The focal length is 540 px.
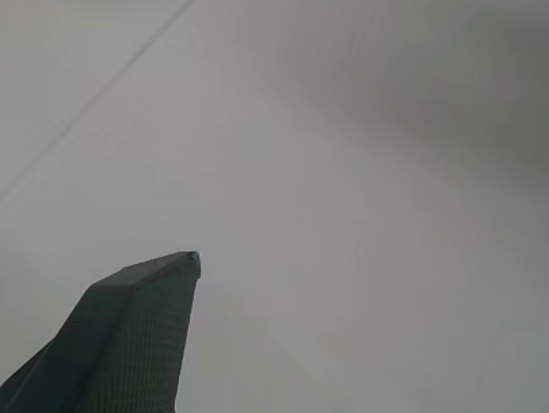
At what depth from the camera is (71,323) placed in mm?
72

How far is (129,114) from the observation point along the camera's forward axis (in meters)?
0.323

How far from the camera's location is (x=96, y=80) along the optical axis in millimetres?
342

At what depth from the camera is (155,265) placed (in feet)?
0.308

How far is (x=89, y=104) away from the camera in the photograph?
337 millimetres

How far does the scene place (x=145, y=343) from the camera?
3.02 inches

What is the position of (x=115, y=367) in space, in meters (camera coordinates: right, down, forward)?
(-0.020, 0.020, 0.068)

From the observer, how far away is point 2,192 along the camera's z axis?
0.336 metres

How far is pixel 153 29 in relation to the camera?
34.1cm

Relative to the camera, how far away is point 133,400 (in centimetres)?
7.2
